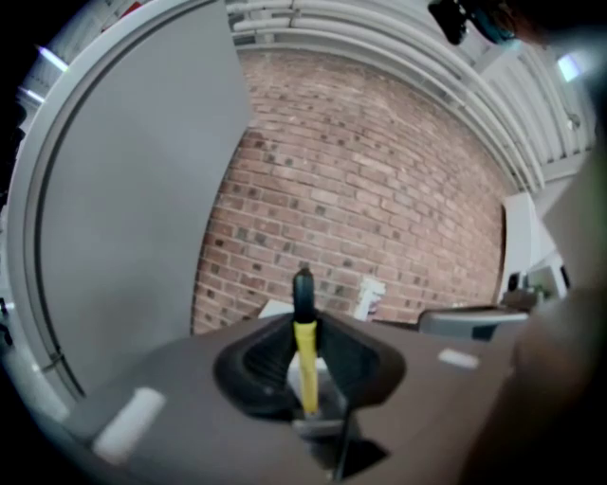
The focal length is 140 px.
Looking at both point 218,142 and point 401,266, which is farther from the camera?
point 401,266

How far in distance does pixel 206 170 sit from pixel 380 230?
69.0 centimetres

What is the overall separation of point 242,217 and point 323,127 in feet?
1.845

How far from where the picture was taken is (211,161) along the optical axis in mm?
377

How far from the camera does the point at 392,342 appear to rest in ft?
0.161

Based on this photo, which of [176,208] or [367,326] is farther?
[176,208]

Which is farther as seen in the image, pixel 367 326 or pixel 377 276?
pixel 377 276

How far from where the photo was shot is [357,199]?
1.853 ft

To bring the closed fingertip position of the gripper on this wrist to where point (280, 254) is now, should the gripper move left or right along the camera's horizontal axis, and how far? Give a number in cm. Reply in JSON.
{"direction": "left", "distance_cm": 10.3}

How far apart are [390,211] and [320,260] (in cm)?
38.2

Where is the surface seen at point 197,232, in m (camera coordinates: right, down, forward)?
(-0.370, -0.037, 0.426)

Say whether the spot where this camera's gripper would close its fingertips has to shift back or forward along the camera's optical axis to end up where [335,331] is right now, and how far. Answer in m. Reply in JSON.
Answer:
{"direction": "back", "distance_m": 0.033}

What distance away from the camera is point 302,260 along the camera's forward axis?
0.550 meters

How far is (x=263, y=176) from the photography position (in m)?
0.549

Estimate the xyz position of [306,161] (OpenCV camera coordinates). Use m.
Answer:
(0.008, -0.348, 0.558)

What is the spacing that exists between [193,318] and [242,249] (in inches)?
16.74

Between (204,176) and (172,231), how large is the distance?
19.8cm

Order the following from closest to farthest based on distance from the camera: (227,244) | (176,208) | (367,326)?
(367,326) < (176,208) < (227,244)

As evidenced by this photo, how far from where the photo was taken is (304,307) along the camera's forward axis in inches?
3.69

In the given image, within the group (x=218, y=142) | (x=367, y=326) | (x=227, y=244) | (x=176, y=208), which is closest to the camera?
(x=367, y=326)

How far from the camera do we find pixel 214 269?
1.750 feet

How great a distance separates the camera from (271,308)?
47.0cm

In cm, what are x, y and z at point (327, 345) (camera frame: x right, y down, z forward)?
(1.5, 6.9, 8.3)

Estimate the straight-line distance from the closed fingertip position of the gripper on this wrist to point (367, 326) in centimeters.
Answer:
5.0

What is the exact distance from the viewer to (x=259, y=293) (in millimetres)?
540

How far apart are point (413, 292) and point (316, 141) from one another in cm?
83.6

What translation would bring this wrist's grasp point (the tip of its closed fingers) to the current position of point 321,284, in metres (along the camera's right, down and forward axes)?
(0.060, 0.112, 0.442)
